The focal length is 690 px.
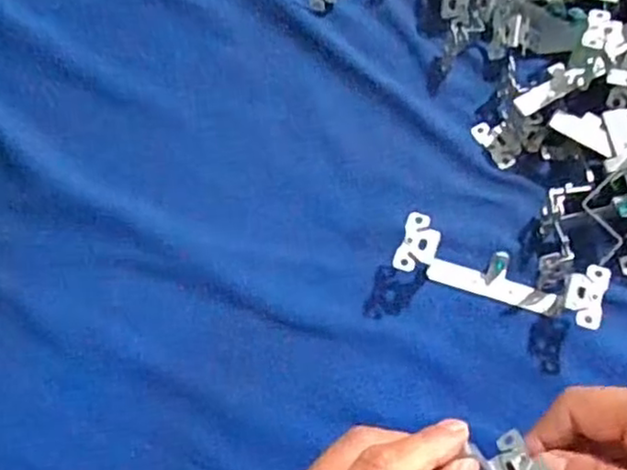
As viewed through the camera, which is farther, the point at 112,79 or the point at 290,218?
the point at 112,79

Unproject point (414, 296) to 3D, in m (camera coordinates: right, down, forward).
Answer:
(0.056, 0.034, 0.374)

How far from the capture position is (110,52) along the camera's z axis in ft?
1.52

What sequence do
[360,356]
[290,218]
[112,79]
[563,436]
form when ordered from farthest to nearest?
[112,79]
[290,218]
[360,356]
[563,436]

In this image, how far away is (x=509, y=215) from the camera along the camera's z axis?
1.275 ft

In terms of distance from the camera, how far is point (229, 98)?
44.0 cm

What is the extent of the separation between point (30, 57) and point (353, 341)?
287mm

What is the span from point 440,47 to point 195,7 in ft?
0.54

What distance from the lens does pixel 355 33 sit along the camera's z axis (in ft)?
1.47

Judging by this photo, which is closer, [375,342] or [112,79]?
[375,342]

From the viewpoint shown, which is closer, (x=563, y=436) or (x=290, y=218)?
(x=563, y=436)

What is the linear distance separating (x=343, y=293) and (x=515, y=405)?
0.353ft

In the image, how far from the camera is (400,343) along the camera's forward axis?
14.30 inches

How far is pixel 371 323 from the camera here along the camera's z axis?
0.37m

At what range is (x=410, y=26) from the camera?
1.472 feet

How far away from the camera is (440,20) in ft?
1.47

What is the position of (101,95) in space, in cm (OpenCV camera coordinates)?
(-13.4, -8.8, 45.1)

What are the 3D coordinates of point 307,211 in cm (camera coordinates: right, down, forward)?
(-0.3, -1.4, 40.4)

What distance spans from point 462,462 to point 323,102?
0.796 feet

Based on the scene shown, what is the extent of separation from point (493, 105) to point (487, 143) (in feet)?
0.10

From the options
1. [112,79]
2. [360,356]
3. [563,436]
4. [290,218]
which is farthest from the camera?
[112,79]

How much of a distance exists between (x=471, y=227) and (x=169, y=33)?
23.6 cm

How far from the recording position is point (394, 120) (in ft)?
1.37
